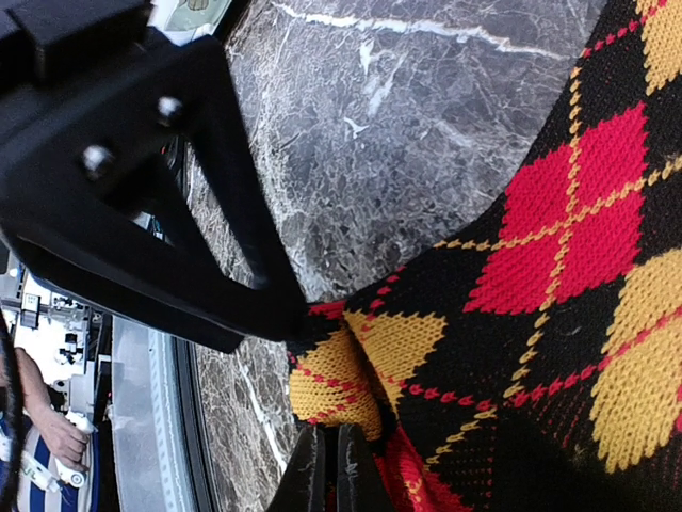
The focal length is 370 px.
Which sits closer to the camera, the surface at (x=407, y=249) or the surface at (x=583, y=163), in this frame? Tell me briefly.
The surface at (x=583, y=163), I think.
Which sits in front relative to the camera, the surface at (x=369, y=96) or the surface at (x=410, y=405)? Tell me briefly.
That would be the surface at (x=410, y=405).
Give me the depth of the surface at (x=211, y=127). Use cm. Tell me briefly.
I'd say 8.4 cm.
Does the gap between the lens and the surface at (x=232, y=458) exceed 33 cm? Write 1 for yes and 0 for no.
0
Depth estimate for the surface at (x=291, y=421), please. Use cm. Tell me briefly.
Roughly 13.2 cm.
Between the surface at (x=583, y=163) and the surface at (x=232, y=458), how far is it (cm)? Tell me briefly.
Around 19.2 cm, point to point.
